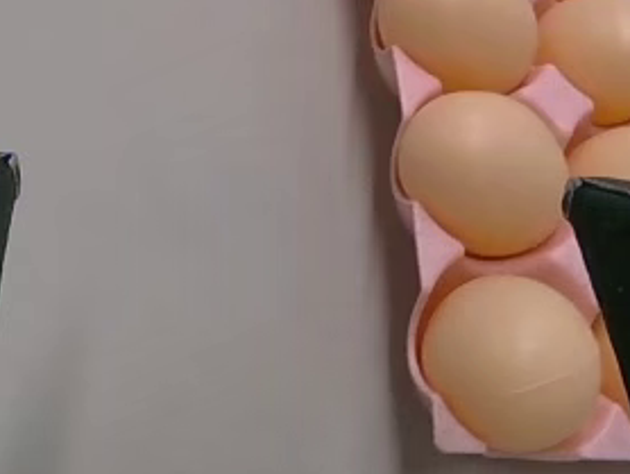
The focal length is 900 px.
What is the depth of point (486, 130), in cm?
21.7
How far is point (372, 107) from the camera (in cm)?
27.3
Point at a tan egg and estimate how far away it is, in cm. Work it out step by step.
Position in the image: (481, 159)
Edges: (422, 109), (554, 230)
Apparent size = sqrt((554 - 422)^2 + (230 - 109)^2) = 179 px
Real size: about 4.3 cm
Depth = focal length * real size / apparent size = 900 * 4.3 / 179 = 21.6 cm
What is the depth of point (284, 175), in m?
0.25
